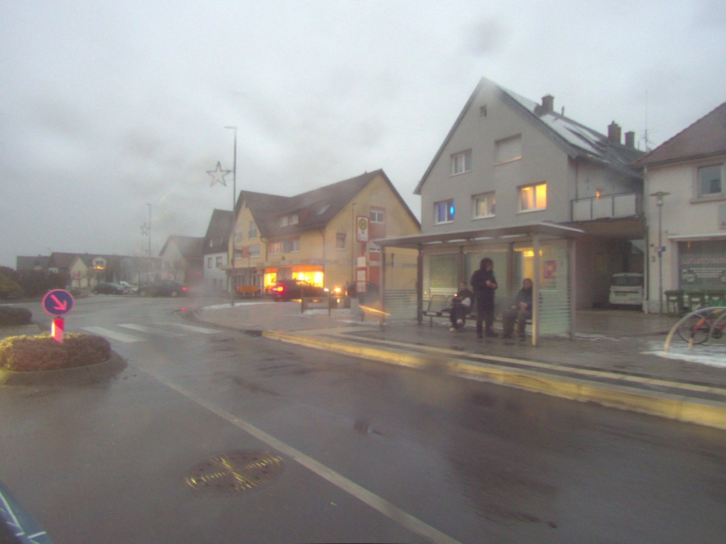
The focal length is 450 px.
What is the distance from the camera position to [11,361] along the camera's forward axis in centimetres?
682

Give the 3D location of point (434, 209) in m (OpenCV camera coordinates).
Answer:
(4.51, -3.90, 29.05)

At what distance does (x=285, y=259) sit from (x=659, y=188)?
34.1 metres

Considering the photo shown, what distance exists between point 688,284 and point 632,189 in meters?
9.56

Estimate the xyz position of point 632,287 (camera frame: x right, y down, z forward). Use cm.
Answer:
(1253, 70, 2118)

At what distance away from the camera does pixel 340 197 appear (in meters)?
45.2

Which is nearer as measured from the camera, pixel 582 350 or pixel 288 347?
pixel 582 350

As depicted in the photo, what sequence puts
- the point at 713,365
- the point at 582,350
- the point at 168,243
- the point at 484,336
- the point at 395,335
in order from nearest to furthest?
1. the point at 713,365
2. the point at 582,350
3. the point at 484,336
4. the point at 395,335
5. the point at 168,243

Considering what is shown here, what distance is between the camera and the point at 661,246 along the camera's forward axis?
61.3ft

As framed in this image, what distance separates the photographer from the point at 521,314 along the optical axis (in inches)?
388

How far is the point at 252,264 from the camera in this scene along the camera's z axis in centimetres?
5294

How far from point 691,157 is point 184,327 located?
20332 mm

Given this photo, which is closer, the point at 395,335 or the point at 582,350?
the point at 582,350

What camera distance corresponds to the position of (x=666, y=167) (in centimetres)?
1925

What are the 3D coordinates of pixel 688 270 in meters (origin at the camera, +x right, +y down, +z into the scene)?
(13.46, -0.07, 18.88)

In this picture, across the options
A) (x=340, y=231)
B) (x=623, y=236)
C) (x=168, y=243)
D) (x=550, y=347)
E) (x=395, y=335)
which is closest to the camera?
(x=550, y=347)

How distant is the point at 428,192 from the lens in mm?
29350

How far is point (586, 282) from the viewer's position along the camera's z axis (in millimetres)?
23044

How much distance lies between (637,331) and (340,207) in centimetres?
2706

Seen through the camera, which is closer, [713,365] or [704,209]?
[713,365]

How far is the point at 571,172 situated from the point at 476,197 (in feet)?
18.8

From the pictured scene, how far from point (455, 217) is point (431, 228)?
6.90 feet

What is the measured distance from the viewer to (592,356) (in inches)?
300
